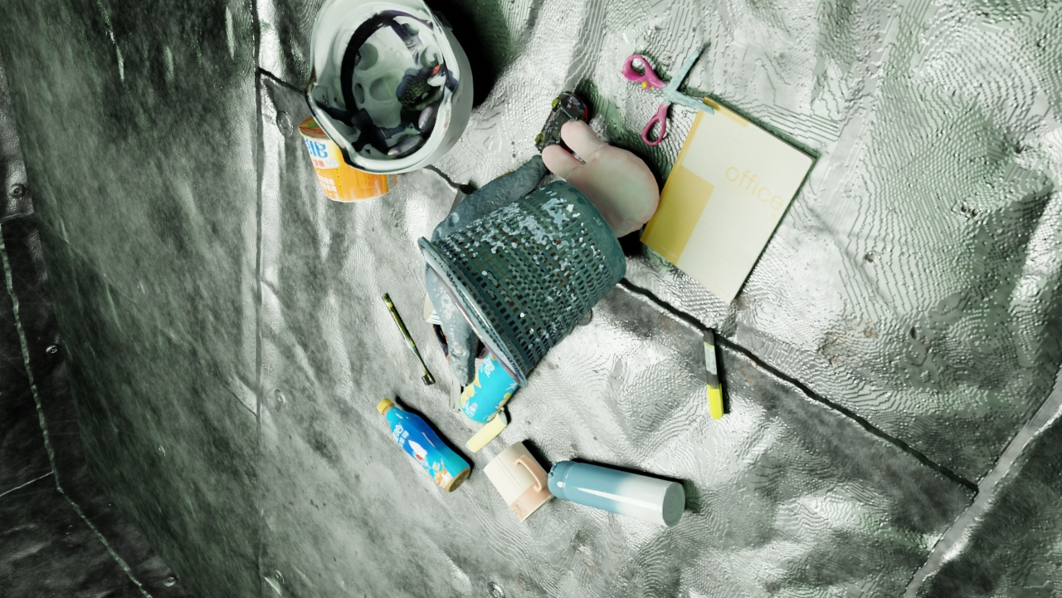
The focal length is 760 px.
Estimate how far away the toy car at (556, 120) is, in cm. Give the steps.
Opposite edges: (582, 99), (536, 148)
Real size across the view ≈ 8.6 cm
Size in the image = √((582 − 536)² + (148 − 99)²) = 67 px
Distance = focal length × real size / size in the image = 760 × 8.6 / 67 = 97.6 cm
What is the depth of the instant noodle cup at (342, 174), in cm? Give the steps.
Opposite edges: (298, 126), (389, 190)
Real size across the view ≈ 17.5 cm
Size in the image = √((389 − 298)² + (190 − 126)²) = 111 px
Distance = focal length × real size / size in the image = 760 × 17.5 / 111 = 119.8 cm
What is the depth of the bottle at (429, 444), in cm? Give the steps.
Opposite edges: (380, 401), (462, 482)
Real size across the view ≈ 21.5 cm
Size in the image = √((462 − 380)² + (482 − 401)²) = 115 px
Distance = focal length × real size / size in the image = 760 × 21.5 / 115 = 142.1 cm
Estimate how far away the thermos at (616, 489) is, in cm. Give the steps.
Opposite edges: (548, 477), (685, 506)
Real size across the view ≈ 21.0 cm
Size in the image = √((685 − 548)² + (506 − 477)²) = 140 px
Distance = focal length × real size / size in the image = 760 × 21.0 / 140 = 114.0 cm
